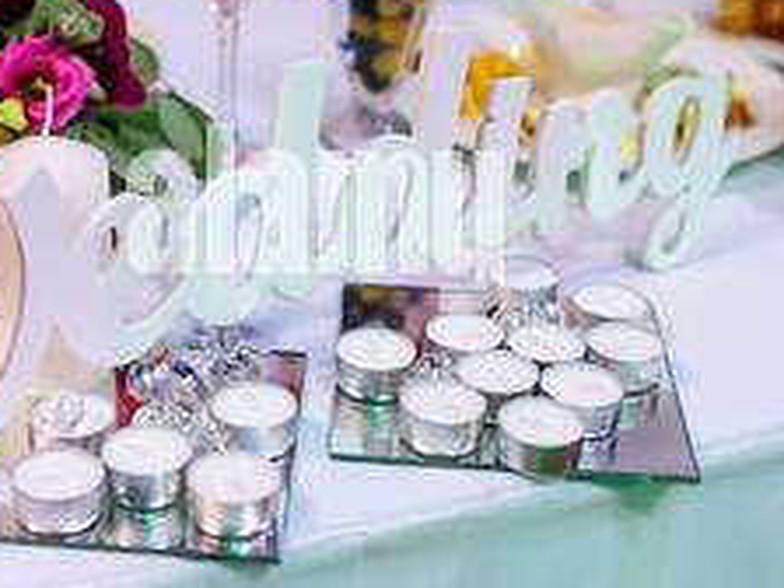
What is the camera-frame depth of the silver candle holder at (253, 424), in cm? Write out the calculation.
Opposite edges: (210, 413), (298, 413)
Real size across the view ≈ 4.7 cm
Apparent size = 298 - 210 = 88 px
Focal length ≈ 1580 px
Depth = focal length × real size / apparent size = 1580 × 4.7 / 88 = 84.4 cm
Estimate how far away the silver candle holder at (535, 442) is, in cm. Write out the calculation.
Opposite edges: (496, 434), (585, 434)
Real size across the view ≈ 4.7 cm
Apparent size = 585 - 496 = 89 px
Depth = focal length × real size / apparent size = 1580 × 4.7 / 89 = 83.4 cm
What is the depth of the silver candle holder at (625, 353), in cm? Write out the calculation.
Opposite edges: (588, 356), (664, 356)
Real size across the view ≈ 4.5 cm
Apparent size = 664 - 588 = 76 px
Depth = focal length × real size / apparent size = 1580 × 4.5 / 76 = 93.6 cm
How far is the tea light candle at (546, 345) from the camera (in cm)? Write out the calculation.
Opposite edges: (507, 344), (584, 344)
Real size across the view ≈ 4.5 cm
Apparent size = 584 - 507 = 77 px
Depth = focal length × real size / apparent size = 1580 × 4.5 / 77 = 92.3 cm
